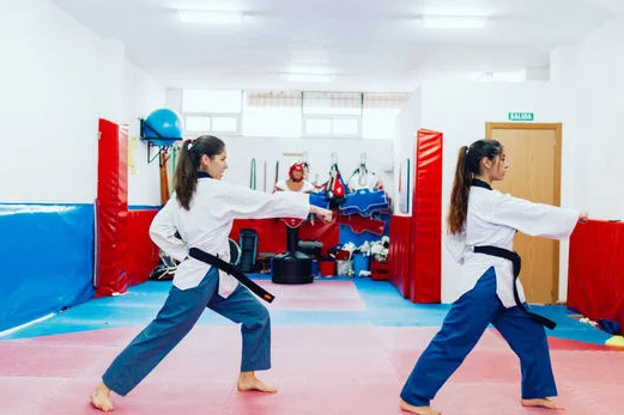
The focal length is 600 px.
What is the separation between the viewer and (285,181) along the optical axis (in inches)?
352

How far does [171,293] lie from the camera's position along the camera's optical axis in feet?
9.61

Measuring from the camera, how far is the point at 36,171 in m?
5.41

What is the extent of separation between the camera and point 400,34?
6647mm

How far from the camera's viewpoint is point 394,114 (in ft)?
33.3

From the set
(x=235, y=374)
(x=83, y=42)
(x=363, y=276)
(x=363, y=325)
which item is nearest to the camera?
(x=235, y=374)

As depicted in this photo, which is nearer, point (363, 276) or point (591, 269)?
point (591, 269)

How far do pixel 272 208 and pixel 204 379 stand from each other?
121 centimetres

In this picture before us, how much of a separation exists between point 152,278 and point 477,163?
6.24 meters

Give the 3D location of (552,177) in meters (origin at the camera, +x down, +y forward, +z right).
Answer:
(-0.33, 6.53, 2.65)

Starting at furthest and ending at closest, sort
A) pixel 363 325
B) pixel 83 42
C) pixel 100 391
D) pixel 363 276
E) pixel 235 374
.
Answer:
pixel 363 276 > pixel 83 42 > pixel 363 325 > pixel 235 374 > pixel 100 391

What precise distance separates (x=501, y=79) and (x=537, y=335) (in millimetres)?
6815

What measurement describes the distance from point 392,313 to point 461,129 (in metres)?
2.21

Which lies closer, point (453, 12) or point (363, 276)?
point (453, 12)

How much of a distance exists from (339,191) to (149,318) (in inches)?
165

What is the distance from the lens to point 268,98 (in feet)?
33.4

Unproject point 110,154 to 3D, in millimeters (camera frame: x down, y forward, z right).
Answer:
(-587, 6733, -2240)

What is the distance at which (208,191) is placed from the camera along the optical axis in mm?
2940

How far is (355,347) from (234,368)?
3.40 ft

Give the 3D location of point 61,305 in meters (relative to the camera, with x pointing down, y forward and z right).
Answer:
(0.94, 5.76, -2.39)

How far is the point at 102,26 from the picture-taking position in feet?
21.7

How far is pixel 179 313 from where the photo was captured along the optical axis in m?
2.87

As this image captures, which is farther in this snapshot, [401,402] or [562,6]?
[562,6]
